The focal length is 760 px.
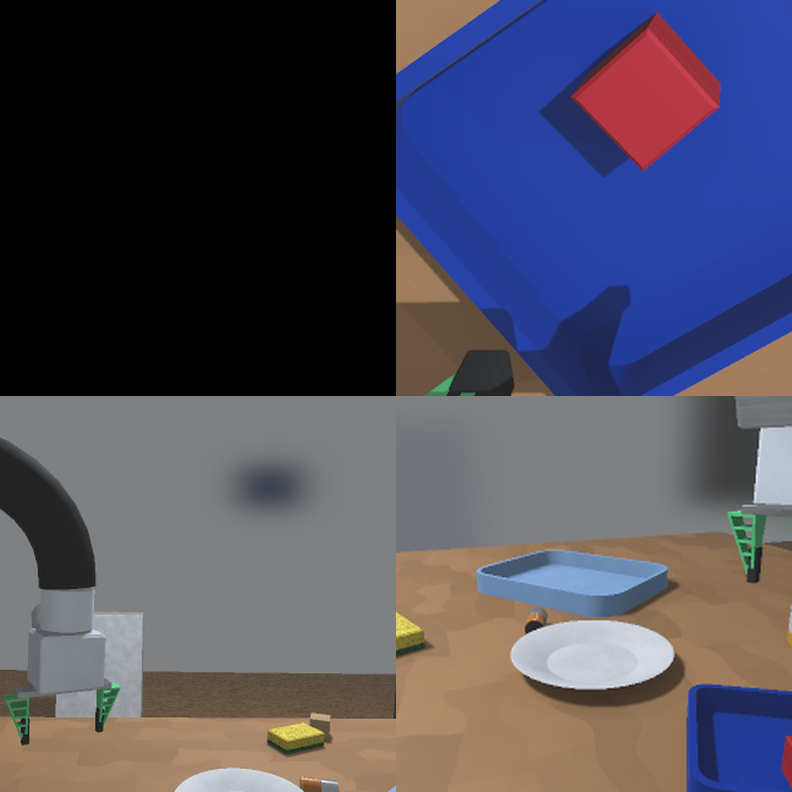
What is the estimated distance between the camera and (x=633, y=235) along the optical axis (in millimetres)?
260

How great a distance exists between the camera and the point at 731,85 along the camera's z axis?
23.4cm

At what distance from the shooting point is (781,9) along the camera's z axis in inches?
8.74

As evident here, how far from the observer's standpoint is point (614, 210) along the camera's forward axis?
0.845 feet
